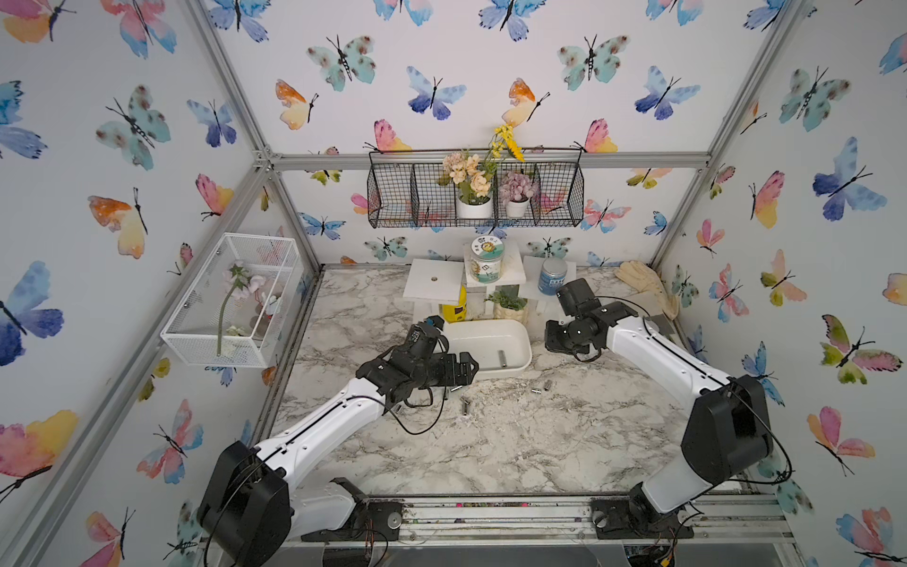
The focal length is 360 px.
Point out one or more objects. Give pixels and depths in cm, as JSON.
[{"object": "purple flowers white pot", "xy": [516, 190], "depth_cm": 91.2}, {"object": "green lidded jar", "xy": [486, 251], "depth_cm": 82.9}, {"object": "yellow bottle", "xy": [457, 313], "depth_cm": 102.4}, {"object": "small succulent pot", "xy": [506, 307], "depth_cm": 99.5}, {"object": "beige flowers white pot", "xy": [474, 195], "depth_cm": 84.4}, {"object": "beige work glove", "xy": [639, 274], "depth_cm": 120.5}]
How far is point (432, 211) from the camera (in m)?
1.131
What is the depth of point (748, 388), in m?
0.465
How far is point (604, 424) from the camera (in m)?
0.891
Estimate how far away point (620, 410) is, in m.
0.919
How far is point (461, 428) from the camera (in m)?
0.886
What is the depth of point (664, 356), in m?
0.527
